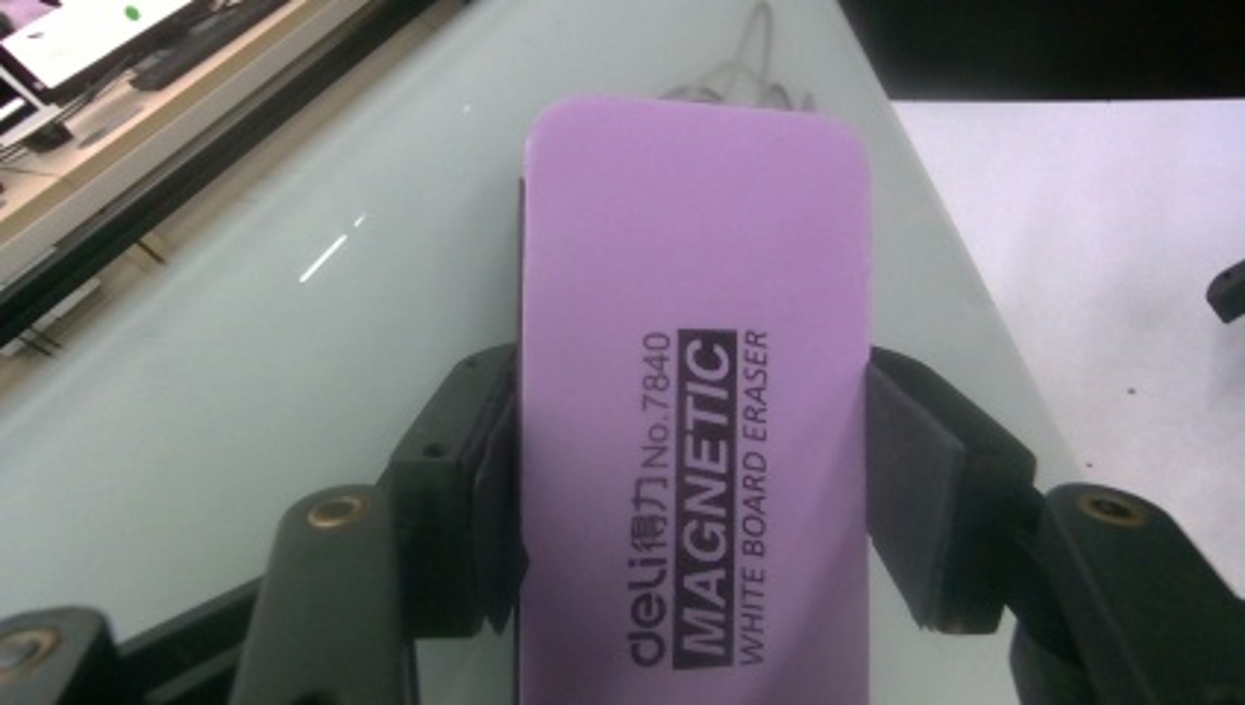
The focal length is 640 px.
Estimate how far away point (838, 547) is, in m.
0.08
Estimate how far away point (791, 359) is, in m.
0.08
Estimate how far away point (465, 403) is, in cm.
7.7
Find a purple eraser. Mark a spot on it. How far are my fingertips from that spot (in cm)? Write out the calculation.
Where the fingertips would meet: at (680, 389), depth ≈ 11.2 cm
Purple eraser: at (694, 351), depth ≈ 7.9 cm
Forward = object depth − fingertip depth = 7.9 − 11.2 = -3.3 cm
Right of the fingertips ≈ -0.1 cm
Down from the fingertips ≈ -0.7 cm
Distance = √(forward² + right² + down²) = √((-3.3)² + (-0.1)² + (-0.7)²) = 3.4 cm
